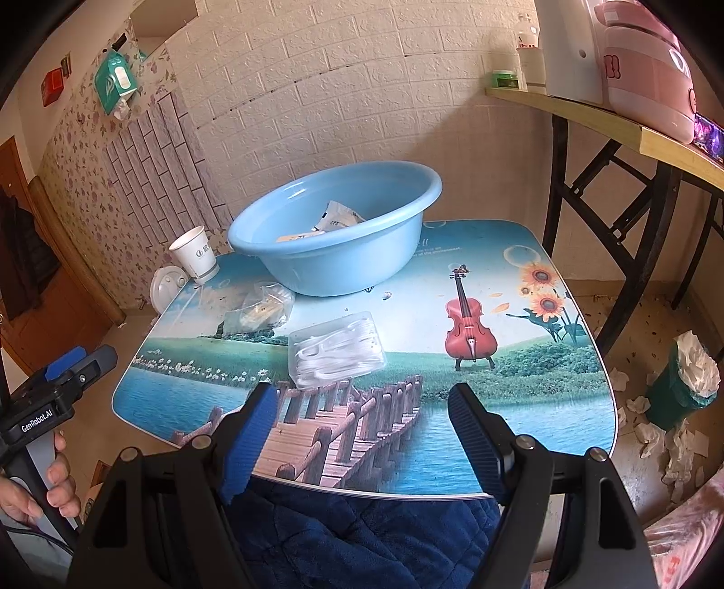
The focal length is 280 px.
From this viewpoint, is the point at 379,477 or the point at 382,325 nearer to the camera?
the point at 379,477

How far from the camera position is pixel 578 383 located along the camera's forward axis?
171 mm

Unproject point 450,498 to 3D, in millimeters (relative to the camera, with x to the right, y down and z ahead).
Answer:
(57, 121, 144)

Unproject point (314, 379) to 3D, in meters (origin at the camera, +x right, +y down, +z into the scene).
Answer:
(-0.040, 0.056, 0.220)

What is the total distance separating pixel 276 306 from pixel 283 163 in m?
0.658

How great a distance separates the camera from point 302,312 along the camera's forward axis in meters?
0.311

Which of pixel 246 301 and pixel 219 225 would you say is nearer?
pixel 246 301

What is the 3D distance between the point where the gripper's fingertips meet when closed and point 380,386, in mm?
95

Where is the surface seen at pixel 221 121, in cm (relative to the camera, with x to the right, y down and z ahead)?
(-45.0, -60.7, 64.6)

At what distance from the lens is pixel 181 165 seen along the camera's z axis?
768 millimetres

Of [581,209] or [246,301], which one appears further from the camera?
[581,209]

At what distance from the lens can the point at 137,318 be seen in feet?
5.055

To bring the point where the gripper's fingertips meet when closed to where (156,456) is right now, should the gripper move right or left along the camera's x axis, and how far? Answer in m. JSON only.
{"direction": "left", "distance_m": 0.066}

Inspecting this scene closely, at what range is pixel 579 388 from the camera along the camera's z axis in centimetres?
16.8

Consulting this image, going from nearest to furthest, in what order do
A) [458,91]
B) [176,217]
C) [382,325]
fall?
[382,325]
[458,91]
[176,217]

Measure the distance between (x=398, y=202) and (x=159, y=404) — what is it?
1.345 ft

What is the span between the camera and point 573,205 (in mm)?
464

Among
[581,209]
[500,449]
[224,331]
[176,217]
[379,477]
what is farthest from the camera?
[176,217]

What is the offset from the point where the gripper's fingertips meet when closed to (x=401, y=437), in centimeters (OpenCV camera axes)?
(2.7, 5.5, 5.5)

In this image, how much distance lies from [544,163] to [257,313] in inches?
32.86

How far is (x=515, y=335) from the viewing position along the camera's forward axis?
0.224m

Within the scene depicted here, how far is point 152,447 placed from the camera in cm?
20.8

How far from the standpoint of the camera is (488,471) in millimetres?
68

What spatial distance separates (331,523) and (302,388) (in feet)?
0.390

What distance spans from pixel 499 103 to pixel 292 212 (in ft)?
2.048

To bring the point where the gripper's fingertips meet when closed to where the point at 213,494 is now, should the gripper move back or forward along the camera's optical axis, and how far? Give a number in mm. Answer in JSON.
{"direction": "back", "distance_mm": 78}

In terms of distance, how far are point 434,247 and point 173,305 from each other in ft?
1.443
